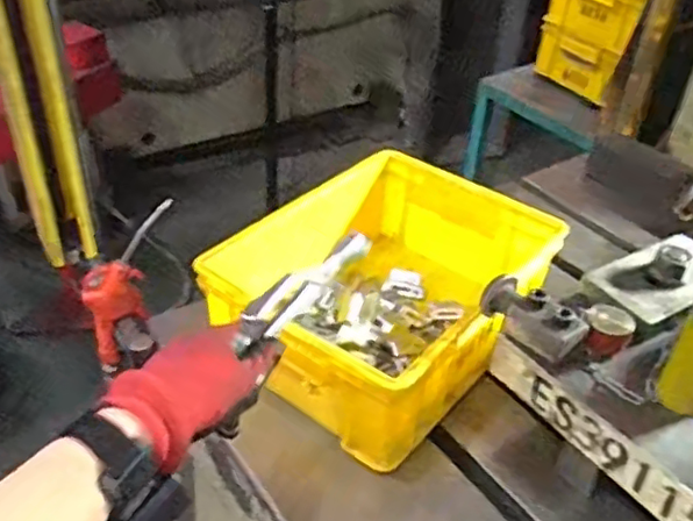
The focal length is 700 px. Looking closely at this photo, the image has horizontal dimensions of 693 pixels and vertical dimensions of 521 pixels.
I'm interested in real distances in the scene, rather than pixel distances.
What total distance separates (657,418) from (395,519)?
9.56 inches

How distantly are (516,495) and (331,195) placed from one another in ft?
1.293

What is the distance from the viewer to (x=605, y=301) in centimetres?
66.0

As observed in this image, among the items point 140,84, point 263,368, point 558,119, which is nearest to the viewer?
point 263,368

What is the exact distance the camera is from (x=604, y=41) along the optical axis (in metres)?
1.519

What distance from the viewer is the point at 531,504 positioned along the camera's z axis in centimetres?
66.6

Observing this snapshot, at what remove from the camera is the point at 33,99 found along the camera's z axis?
68.6 centimetres

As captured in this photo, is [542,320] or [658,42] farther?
[658,42]

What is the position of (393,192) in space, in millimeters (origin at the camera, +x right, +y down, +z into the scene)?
(63, -90, 933)

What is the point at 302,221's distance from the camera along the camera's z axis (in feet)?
2.693

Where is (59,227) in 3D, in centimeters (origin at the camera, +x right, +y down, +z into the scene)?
(-31.9, -3.7, 78.2)

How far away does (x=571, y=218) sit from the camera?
102.5cm

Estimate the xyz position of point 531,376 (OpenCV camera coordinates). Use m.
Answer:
(0.164, 0.102, 0.619)

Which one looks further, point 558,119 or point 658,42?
point 558,119

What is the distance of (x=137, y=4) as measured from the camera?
102.93 inches

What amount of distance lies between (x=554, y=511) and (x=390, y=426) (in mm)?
180

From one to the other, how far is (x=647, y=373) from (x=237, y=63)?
2.439 metres

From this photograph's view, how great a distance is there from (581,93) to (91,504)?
1.460 m

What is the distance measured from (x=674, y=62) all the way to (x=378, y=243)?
68.6 cm

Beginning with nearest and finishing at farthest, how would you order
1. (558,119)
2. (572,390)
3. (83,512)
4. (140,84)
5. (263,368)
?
(83,512) < (263,368) < (572,390) < (558,119) < (140,84)

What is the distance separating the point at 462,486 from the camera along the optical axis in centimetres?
66.1

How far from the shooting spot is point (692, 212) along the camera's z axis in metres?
0.802

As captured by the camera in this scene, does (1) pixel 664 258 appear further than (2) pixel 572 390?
Yes
